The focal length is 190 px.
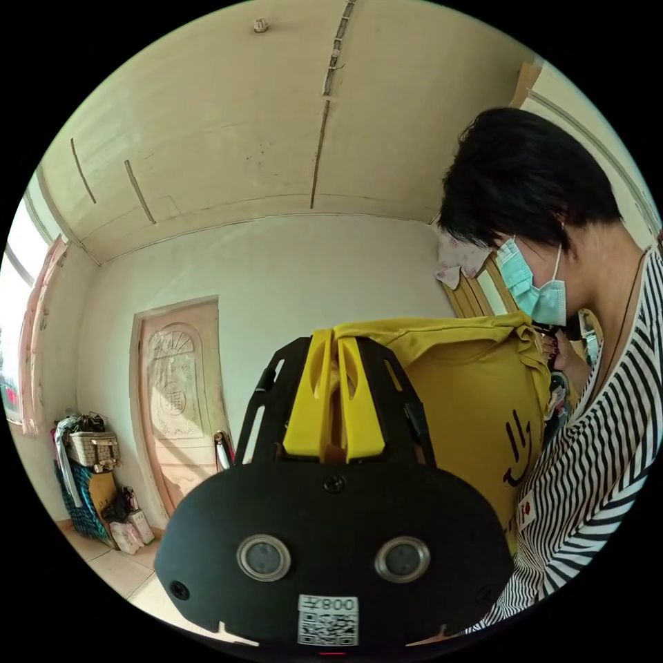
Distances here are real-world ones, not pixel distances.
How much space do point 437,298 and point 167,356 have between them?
3.019 meters

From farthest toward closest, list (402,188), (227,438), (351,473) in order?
(402,188) > (227,438) > (351,473)

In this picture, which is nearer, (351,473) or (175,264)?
(351,473)

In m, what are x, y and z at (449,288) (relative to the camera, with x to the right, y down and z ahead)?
(1.382, -0.596, 2.070)

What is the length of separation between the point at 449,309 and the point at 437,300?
0.200 metres

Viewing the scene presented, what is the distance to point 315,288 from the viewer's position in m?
1.821

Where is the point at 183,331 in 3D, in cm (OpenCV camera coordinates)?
(-147.0, -6.5, 154.7)

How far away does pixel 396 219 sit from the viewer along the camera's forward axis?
2.418 metres

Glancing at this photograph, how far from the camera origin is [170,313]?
5.146ft

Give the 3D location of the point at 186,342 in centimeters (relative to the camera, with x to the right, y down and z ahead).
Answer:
(-140.2, 4.7, 152.6)

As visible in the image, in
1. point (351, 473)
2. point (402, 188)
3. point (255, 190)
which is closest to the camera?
point (351, 473)

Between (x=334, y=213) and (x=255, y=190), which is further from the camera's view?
(x=334, y=213)

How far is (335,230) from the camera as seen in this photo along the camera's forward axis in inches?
83.09

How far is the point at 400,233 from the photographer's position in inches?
92.03

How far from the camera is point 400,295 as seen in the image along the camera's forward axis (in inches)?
79.59

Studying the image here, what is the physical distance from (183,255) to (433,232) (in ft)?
11.330

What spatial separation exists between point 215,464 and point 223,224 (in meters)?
2.564

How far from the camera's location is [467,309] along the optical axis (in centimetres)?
186.2

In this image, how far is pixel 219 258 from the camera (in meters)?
1.759

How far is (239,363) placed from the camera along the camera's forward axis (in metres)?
1.497

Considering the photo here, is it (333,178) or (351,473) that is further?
(333,178)

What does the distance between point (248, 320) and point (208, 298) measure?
0.520 m

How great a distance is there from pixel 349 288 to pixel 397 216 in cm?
154.0
